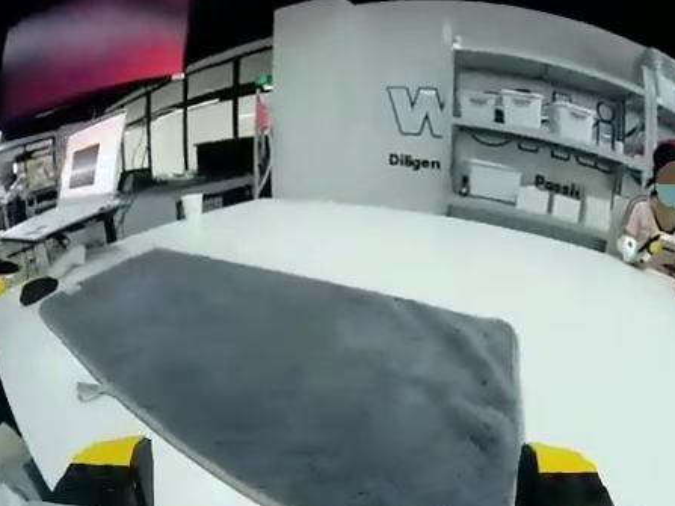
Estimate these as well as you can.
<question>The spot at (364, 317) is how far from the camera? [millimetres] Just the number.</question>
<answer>393</answer>
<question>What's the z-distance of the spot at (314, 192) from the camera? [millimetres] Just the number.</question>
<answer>3143</answer>
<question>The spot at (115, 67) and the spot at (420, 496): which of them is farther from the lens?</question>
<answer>spot at (115, 67)</answer>
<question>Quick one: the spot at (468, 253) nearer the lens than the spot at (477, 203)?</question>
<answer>yes</answer>
